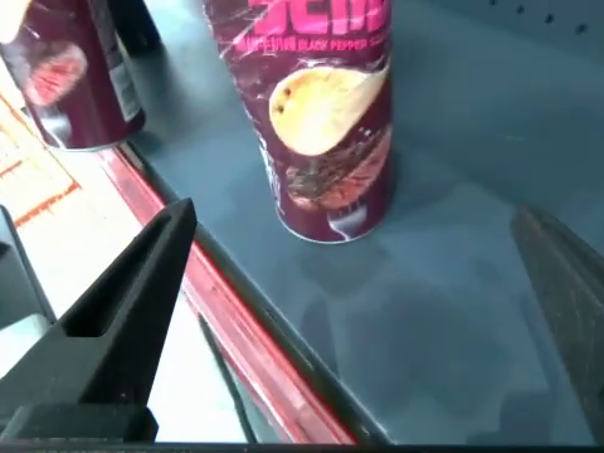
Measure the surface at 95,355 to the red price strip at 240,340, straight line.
0.156m

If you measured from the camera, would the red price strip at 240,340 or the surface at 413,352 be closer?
the surface at 413,352

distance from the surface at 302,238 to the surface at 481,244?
0.101m

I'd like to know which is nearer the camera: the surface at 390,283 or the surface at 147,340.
the surface at 147,340

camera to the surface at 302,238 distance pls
0.239m

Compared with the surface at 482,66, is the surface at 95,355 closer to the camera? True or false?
true

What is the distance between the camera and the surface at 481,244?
0.223m

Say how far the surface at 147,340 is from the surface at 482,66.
0.311m

